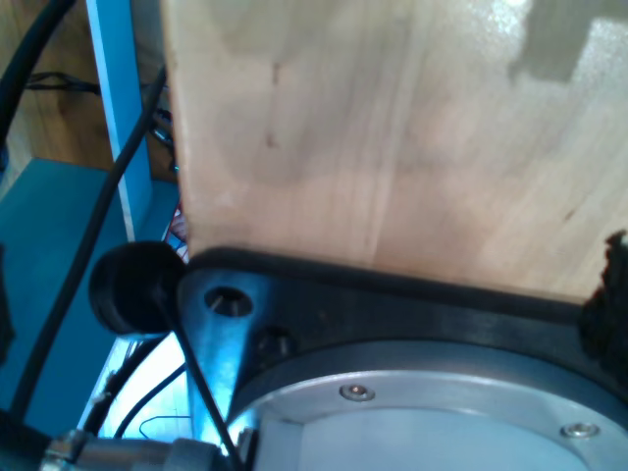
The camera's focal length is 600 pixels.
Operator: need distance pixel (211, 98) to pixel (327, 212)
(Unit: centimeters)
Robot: approximately 3.4 cm
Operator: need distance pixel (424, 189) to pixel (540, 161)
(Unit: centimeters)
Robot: approximately 2.2 cm
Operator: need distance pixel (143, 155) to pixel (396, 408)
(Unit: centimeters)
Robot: approximately 103.9 cm
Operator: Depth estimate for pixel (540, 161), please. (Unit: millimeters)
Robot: approximately 110 mm
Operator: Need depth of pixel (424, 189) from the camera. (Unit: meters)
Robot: approximately 0.118 m
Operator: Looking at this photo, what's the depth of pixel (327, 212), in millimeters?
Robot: approximately 126 mm
